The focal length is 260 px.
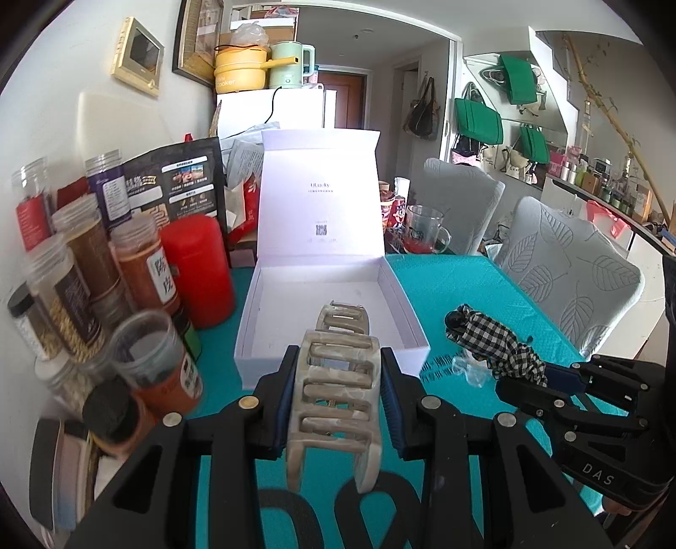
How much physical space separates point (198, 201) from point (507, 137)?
101.39 inches

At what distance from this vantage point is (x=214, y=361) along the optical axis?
30.7 centimetres

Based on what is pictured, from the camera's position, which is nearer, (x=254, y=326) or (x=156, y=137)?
(x=254, y=326)

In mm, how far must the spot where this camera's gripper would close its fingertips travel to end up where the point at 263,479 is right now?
177

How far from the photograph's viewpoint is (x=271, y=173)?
0.441m

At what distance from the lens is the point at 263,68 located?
73.6cm

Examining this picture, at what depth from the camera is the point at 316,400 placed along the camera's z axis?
0.296 ft

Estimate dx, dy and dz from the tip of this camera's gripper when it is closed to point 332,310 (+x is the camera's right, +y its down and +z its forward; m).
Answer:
(-0.002, -0.020, 0.022)

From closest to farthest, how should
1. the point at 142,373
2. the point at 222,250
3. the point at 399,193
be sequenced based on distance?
the point at 142,373
the point at 222,250
the point at 399,193

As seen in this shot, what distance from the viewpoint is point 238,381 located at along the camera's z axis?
286mm

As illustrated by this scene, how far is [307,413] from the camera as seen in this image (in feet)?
0.275

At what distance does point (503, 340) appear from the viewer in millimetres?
123

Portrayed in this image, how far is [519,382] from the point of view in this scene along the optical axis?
118 millimetres

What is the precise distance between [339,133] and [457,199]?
640 millimetres

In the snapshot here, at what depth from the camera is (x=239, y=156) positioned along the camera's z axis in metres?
0.568

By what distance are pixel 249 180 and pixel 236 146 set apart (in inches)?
6.65

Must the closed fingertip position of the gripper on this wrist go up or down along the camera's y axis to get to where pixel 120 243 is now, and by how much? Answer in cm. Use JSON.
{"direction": "up", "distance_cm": 7.8}

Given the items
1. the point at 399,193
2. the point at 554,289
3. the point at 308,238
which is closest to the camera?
the point at 308,238

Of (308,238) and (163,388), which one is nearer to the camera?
(163,388)

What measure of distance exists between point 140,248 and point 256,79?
975mm

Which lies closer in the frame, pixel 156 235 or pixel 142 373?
pixel 142 373

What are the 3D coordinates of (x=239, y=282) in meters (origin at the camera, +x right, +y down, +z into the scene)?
(-0.178, -0.006, 0.454)

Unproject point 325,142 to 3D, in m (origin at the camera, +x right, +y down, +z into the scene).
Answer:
(-0.020, -0.272, 0.440)

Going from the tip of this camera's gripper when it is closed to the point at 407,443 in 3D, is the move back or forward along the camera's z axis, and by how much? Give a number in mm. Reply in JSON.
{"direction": "back", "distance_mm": 66}

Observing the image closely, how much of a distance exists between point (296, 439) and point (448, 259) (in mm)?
540

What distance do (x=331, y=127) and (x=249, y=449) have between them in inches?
45.78

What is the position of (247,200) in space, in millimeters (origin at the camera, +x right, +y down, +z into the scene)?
(-176, -168, 475)
